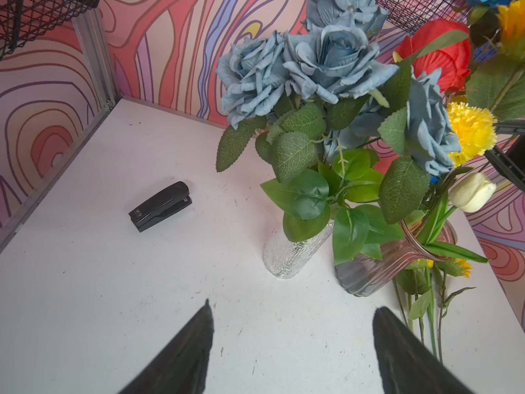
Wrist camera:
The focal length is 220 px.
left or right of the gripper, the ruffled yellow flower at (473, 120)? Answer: right
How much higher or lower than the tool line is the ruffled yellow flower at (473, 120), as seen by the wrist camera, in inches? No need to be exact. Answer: up: 2 inches
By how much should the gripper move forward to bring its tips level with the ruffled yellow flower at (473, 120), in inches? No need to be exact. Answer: 6 inches
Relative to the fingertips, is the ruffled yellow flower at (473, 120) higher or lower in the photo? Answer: higher
